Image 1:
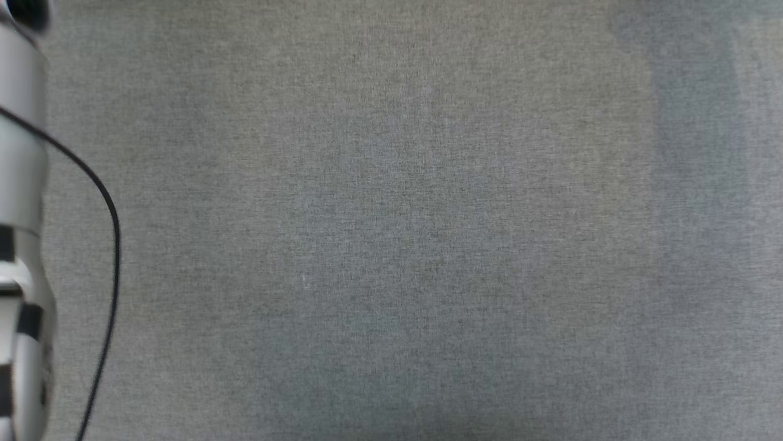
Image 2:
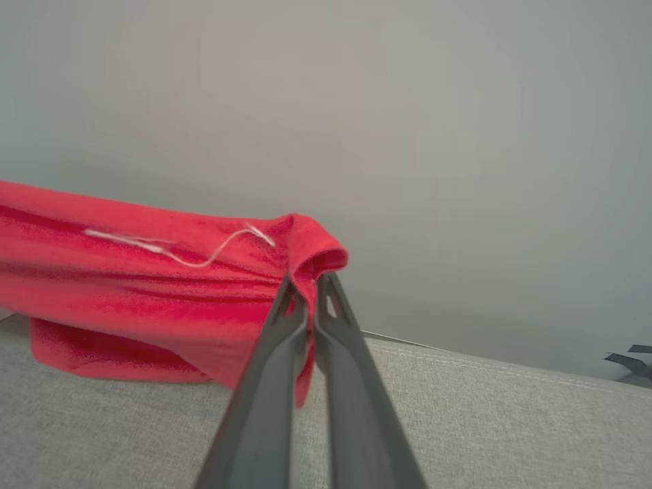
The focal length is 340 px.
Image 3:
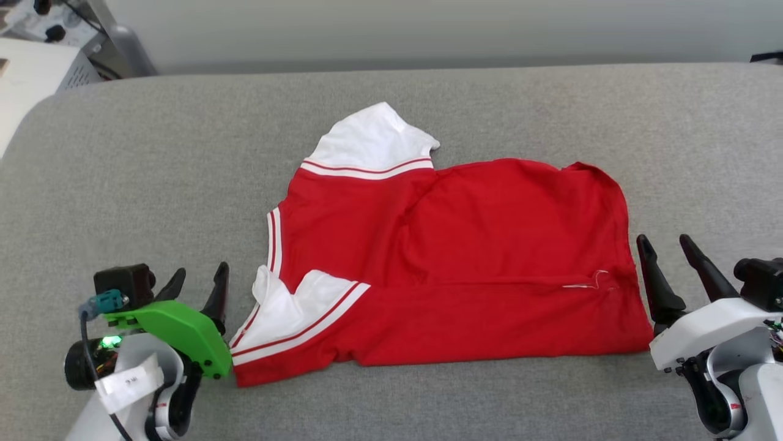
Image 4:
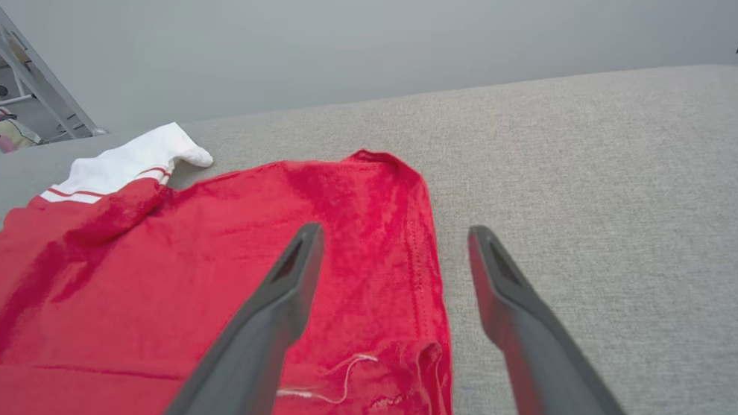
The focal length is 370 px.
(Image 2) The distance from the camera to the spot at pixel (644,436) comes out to 23.6 cm.
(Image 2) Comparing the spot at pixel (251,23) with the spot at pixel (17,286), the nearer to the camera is the spot at pixel (17,286).
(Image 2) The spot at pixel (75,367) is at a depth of 19.9 cm.
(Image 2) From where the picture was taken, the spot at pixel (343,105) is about 26.8 cm away.
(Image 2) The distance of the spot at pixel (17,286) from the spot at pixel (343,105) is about 24.1 cm.
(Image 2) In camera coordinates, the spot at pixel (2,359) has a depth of 20.0 cm.
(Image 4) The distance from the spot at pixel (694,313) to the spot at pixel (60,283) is 37.3 cm.
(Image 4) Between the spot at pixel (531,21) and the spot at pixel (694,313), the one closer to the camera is the spot at pixel (694,313).
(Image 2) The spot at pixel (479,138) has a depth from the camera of 27.4 cm.
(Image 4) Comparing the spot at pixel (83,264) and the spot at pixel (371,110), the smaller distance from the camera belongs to the spot at pixel (83,264).
